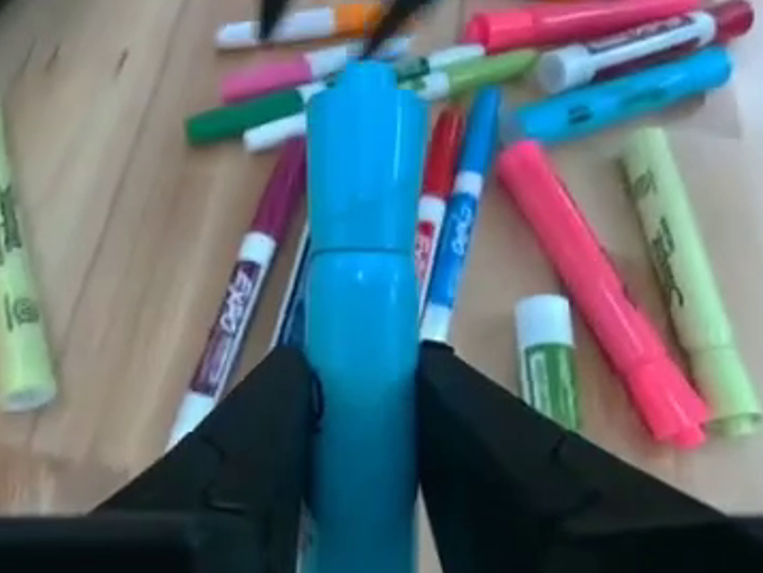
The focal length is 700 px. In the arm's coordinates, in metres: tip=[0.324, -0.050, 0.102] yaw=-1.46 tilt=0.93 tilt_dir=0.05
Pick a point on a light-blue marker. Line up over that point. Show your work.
Light-blue marker: pixel (364, 253)
Spot straight below the gripper: (363, 379)
Offset right in the image ≈ -0.003 m
Offset up in the image ≈ 0.009 m
Image right, in the arm's axes = (cos(yaw), sin(yaw)) = (cos(-1.46), sin(-1.46)) = (0.111, -0.994)
Image up, in the arm's axes = (-sin(yaw), cos(yaw)) = (0.994, 0.111)
Move = offset right * image right + offset up * image up = -0.003 * (0.111, -0.994) + 0.009 * (0.994, 0.111) = (0.009, 0.004) m
New position = tip + move = (0.324, -0.050) + (0.009, 0.004) = (0.333, -0.046) m
Distance to move = sqrt(0.009^2 + 0.004^2) = 0.010 m
Lined up before the move (within 0.02 m)? 0.010 < 0.02, so yes
